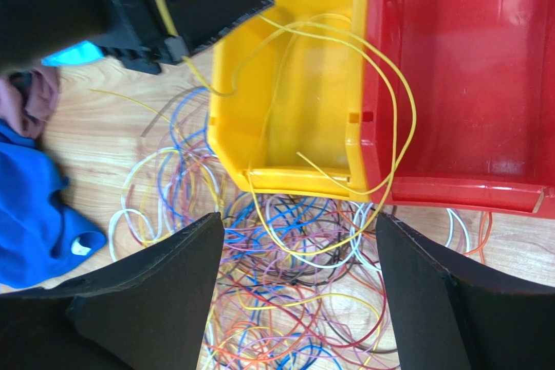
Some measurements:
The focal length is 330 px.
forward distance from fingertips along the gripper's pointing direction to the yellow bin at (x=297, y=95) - 181 millimeters
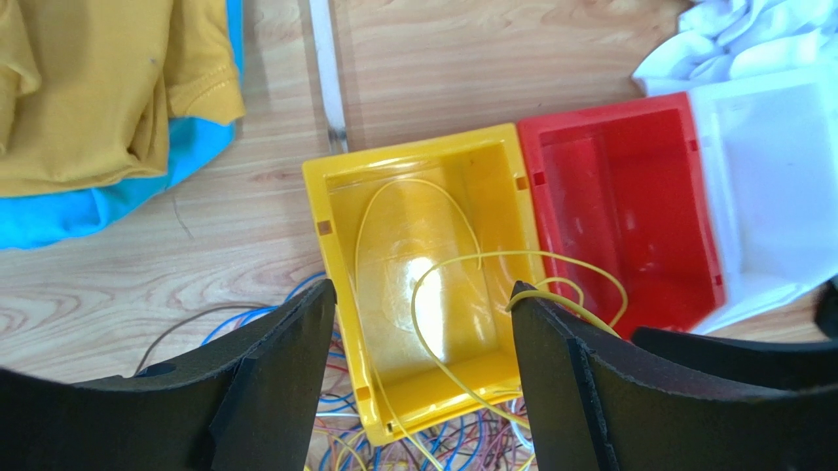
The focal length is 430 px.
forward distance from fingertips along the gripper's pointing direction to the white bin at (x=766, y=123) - 205 millimeters
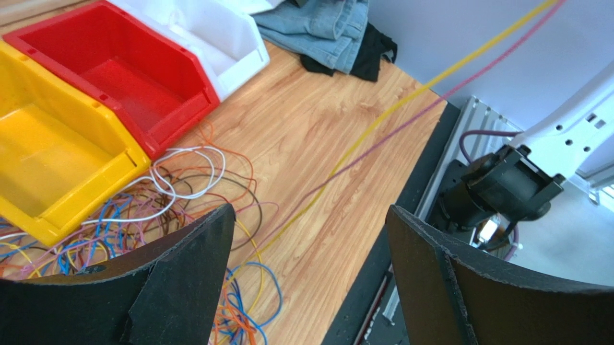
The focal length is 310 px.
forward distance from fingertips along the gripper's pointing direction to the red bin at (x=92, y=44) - 292 millimeters
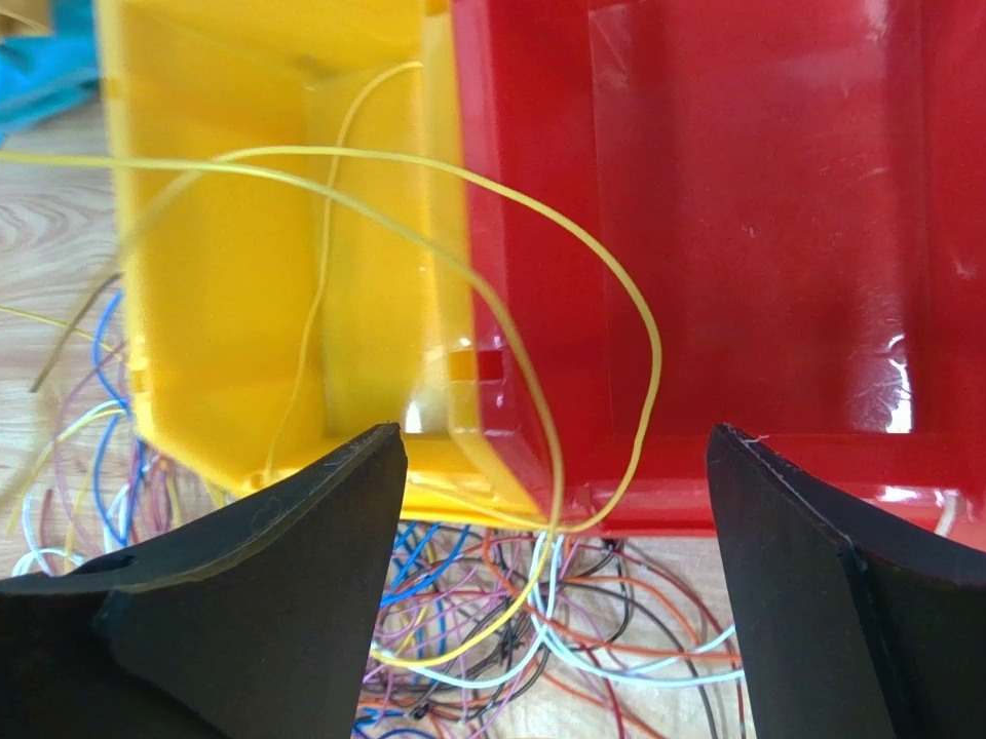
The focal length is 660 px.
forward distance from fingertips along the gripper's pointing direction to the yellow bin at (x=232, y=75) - 133 millimeters
